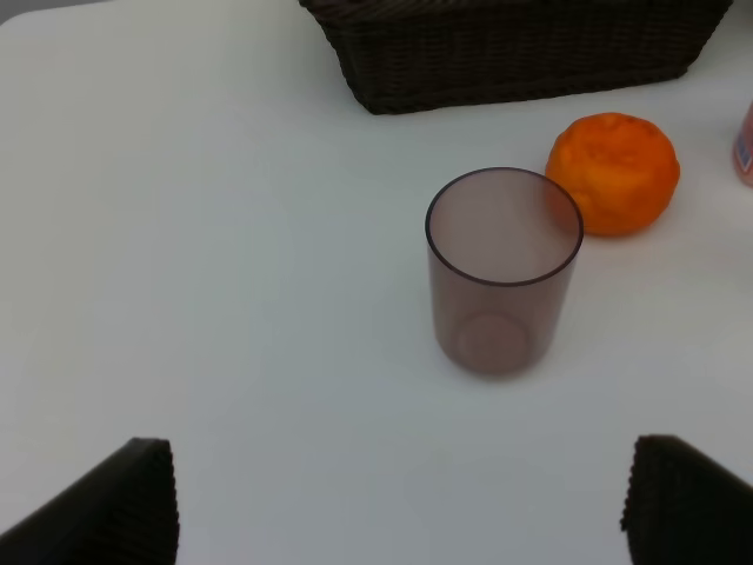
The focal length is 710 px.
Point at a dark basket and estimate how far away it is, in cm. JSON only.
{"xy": [414, 55], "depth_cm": 47.0}
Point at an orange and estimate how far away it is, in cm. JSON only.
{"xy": [613, 159], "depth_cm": 41.7}
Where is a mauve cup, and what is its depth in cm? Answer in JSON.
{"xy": [502, 226], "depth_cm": 37.6}
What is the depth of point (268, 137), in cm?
51.2
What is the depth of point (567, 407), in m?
0.383
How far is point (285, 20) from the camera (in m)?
0.587
